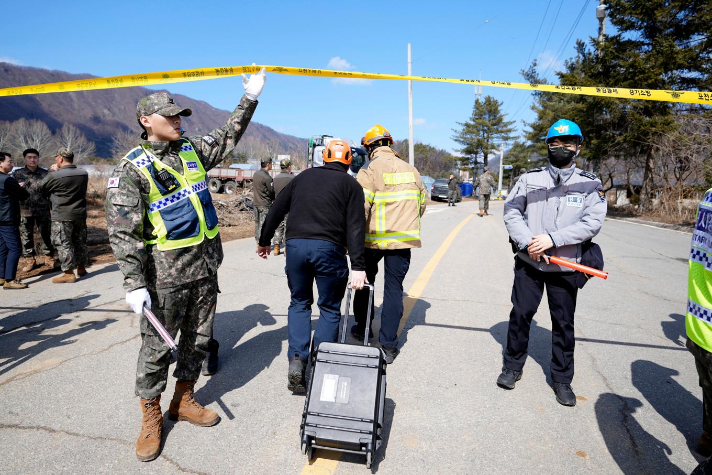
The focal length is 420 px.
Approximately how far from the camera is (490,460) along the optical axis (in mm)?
2570

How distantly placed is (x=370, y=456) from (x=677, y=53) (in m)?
26.1

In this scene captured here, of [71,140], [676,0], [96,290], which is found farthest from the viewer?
[71,140]

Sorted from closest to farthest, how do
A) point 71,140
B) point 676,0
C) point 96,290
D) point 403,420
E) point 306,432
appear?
point 306,432 → point 403,420 → point 96,290 → point 676,0 → point 71,140

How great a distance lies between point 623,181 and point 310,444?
32.8 metres

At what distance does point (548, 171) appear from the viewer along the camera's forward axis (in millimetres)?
3383

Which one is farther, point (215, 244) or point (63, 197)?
point (63, 197)

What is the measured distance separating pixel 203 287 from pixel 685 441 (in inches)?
135

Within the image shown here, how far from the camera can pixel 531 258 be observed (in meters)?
3.37

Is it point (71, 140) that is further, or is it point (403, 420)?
point (71, 140)

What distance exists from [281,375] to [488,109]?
61.0 metres

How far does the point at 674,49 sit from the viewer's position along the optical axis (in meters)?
20.6

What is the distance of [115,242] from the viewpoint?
8.23ft

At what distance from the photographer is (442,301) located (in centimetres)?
575

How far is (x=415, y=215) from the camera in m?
3.94

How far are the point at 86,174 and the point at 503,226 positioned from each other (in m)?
12.5

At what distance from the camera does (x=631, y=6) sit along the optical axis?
22.3 metres

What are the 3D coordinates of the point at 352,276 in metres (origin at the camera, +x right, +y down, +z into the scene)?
(-0.03, 0.30, 3.20)

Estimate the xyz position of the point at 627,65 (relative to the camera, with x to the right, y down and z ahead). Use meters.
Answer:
(13.93, -8.83, 21.44)

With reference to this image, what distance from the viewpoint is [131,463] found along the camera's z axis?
8.14 ft

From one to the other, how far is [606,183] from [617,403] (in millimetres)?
36844

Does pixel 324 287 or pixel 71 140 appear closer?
pixel 324 287

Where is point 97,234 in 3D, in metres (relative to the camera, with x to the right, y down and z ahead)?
(-6.42, -0.07, 10.38)
